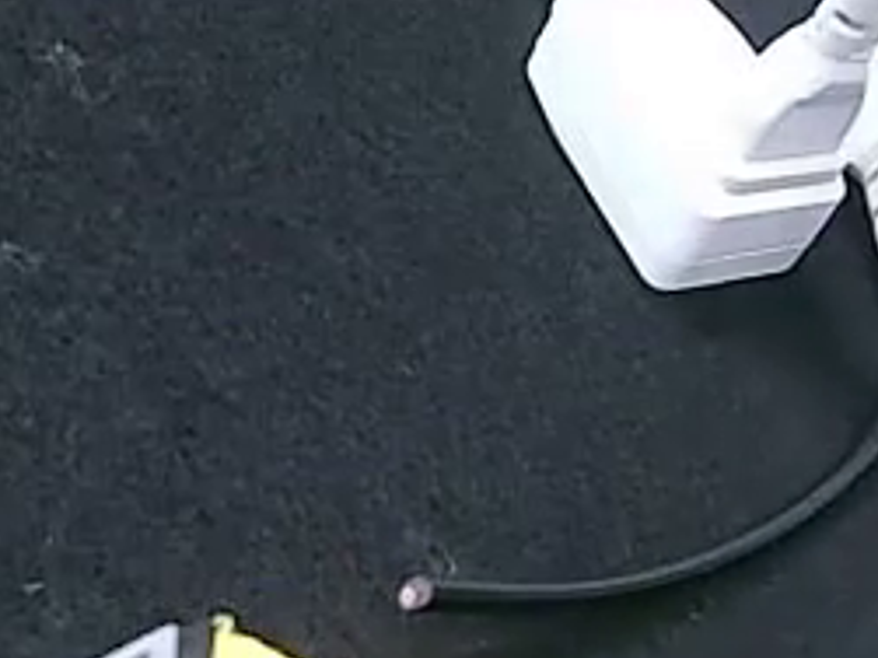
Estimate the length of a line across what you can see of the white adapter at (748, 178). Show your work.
True size ≈ 4.0 cm
Opposite edges: (725, 16), (762, 276)
Size in pixels = √((762 - 725)² + (276 - 16)²) = 263 px
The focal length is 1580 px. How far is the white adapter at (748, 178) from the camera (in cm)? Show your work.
Distance = focal length · true size / size in pixels = 1580 · 4.0 / 263 = 24.0 cm
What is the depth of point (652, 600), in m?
0.20
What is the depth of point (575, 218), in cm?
24.1
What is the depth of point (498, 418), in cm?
21.1
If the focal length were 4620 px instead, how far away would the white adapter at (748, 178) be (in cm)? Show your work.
Distance = focal length · true size / size in pixels = 4620 · 4.0 / 263 = 70.3 cm
